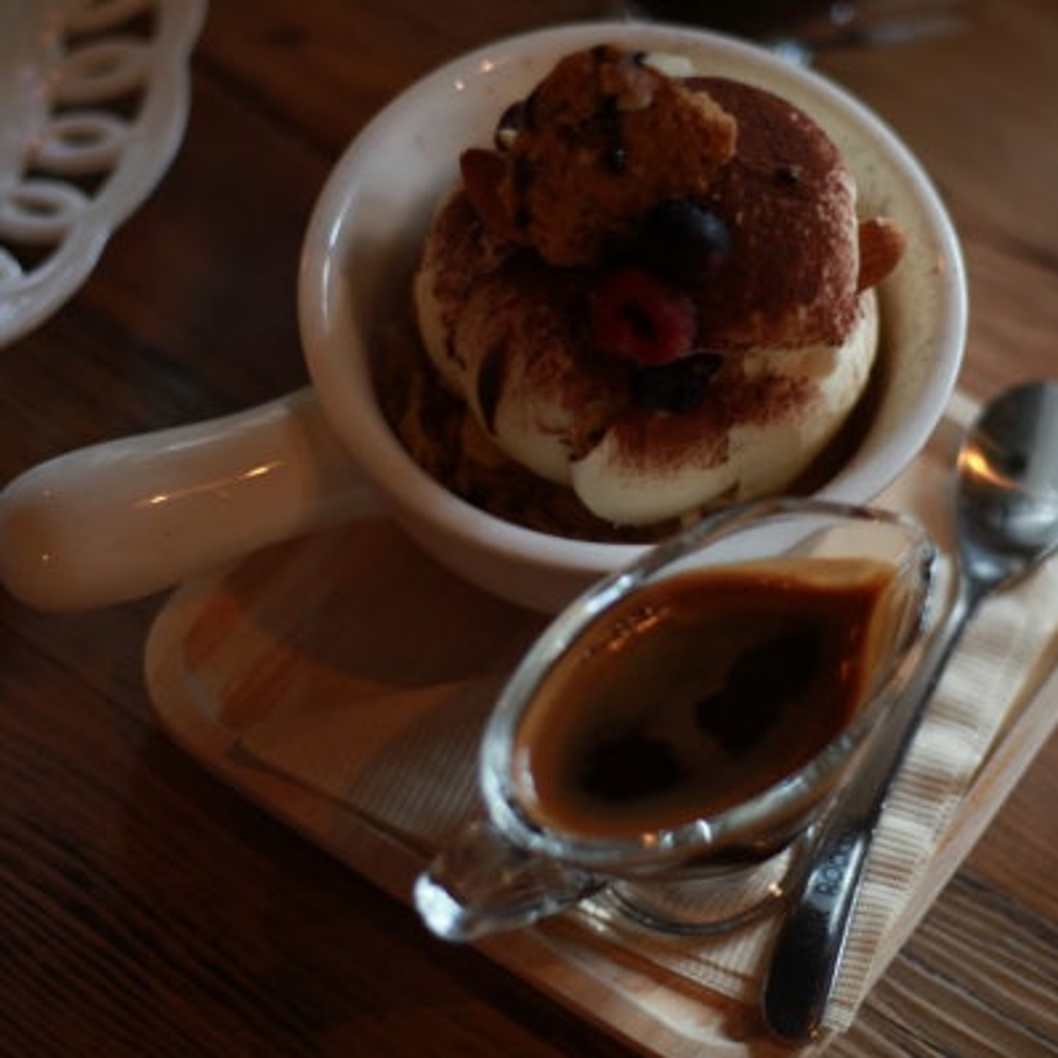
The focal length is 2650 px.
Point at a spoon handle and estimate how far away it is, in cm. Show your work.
Position in the image: (846, 862)
Endpoints: (777, 1032), (968, 580)
Size in the image = sqrt((968 - 777)**2 + (1032 - 580)**2) = 491 px
True size ~ 9.0 cm
Depth = focal length * true size / size in the image = 2650 * 9.0 / 491 = 48.6 cm
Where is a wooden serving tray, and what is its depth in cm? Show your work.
Position in the image: (426, 671)
Endpoints: (163, 719), (1024, 766)
Size in the image = sqrt((1024 - 163)**2 + (766 - 719)**2) = 862 px
True size ~ 16.6 cm
Depth = focal length * true size / size in the image = 2650 * 16.6 / 862 = 51.0 cm
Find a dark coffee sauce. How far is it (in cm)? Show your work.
Position in the image: (703, 695)
Endpoints: (532, 790), (889, 588)
Size in the image = sqrt((889 - 532)**2 + (790 - 588)**2) = 410 px
True size ~ 7.6 cm
Depth = focal length * true size / size in the image = 2650 * 7.6 / 410 = 49.1 cm
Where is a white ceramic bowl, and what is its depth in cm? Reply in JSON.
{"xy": [338, 413], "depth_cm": 48.8}
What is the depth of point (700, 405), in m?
0.507
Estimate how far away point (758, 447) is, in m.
0.510
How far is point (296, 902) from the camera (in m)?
0.496
